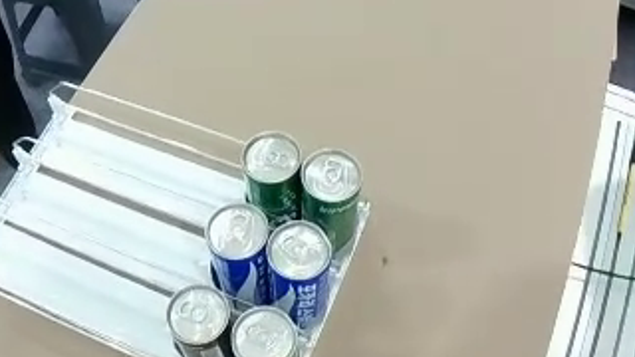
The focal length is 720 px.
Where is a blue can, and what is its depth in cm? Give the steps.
Location: (300, 252)
Endpoints: (270, 274), (330, 274)
Apparent size = 330 - 270 = 60 px
Actual size ≈ 4.7 cm
Depth = focal length · actual size / apparent size = 720 · 4.7 / 60 = 56.4 cm
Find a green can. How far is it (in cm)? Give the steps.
Location: (330, 173)
Endpoints: (302, 201), (358, 201)
Apparent size = 358 - 302 = 56 px
Actual size ≈ 4.6 cm
Depth = focal length · actual size / apparent size = 720 · 4.6 / 56 = 59.1 cm
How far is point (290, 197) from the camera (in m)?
0.62
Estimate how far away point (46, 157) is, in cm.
78.7
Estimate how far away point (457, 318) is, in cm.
67.2
